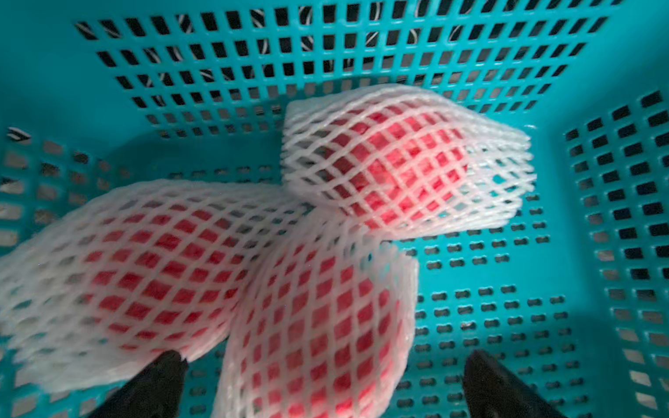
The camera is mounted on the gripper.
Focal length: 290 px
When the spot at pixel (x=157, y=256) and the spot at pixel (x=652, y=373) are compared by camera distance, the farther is the spot at pixel (x=652, y=373).
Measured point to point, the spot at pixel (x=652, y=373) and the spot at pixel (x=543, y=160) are 5 in apart.
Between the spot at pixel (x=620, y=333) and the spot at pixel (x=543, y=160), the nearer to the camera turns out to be the spot at pixel (x=620, y=333).
